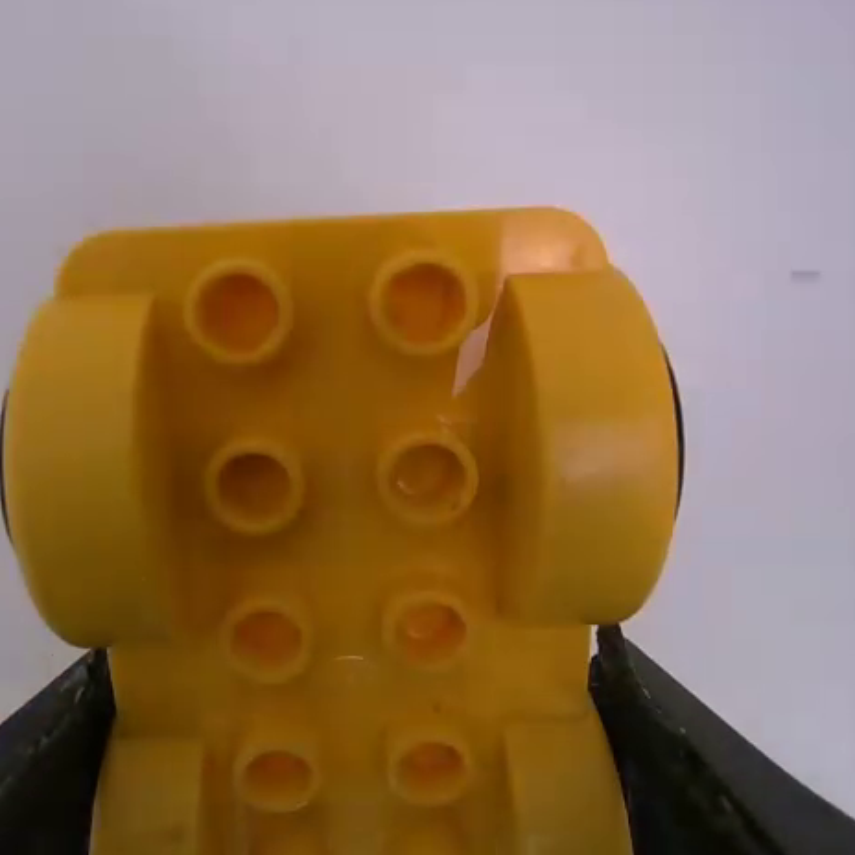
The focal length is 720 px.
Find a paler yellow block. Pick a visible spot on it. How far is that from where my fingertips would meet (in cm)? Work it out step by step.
Where the fingertips would meet: at (338, 686), depth ≈ 9.5 cm
Paler yellow block: at (341, 472), depth ≈ 7.4 cm
Forward = object depth - fingertip depth = 7.4 - 9.5 = -2.1 cm
Right of the fingertips ≈ 0.0 cm
Down from the fingertips ≈ -3.0 cm
Straight-line distance = √(forward² + right² + down²) = √((-2.1)² + 0.0² + (-3.0)²) = 3.7 cm
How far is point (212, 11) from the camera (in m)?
0.165
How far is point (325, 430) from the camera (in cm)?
7.3
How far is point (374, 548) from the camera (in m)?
0.075
